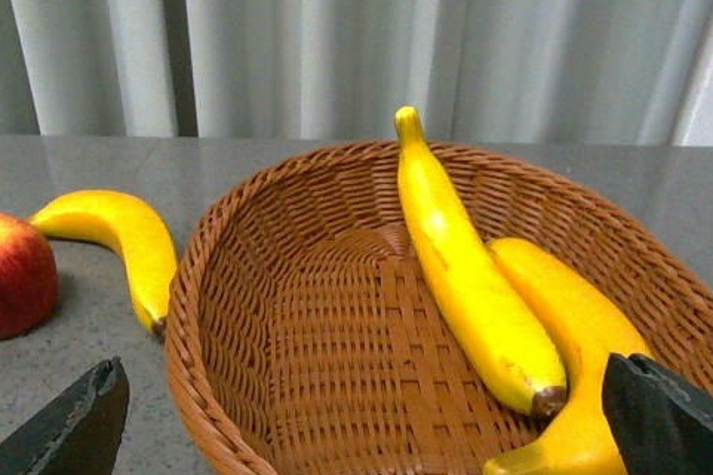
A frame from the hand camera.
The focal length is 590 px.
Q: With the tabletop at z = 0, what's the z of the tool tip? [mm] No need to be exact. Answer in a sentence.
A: I'd estimate 159 millimetres.
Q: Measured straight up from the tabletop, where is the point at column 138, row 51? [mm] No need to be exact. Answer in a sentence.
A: It's 90 millimetres up.
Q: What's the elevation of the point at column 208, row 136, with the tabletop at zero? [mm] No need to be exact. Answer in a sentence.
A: It's 0 millimetres up.
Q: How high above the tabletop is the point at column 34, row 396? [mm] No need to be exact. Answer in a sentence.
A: It's 0 millimetres up.
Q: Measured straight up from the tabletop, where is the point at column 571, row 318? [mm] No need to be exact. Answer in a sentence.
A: Its height is 48 millimetres.
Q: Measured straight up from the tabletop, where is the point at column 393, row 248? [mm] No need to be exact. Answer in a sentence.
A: It's 15 millimetres up.
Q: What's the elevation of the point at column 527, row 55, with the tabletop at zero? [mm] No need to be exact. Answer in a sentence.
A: It's 89 millimetres up.
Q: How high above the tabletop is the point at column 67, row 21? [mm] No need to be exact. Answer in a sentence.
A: It's 117 millimetres up.
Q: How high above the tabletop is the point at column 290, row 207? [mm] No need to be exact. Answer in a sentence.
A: Its height is 44 millimetres.
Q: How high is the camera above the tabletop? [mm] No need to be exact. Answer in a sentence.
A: It's 228 millimetres up.
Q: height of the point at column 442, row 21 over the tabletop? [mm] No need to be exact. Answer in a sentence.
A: It's 125 millimetres up.
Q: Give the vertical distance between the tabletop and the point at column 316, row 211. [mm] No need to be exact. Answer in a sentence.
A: It's 35 millimetres up.
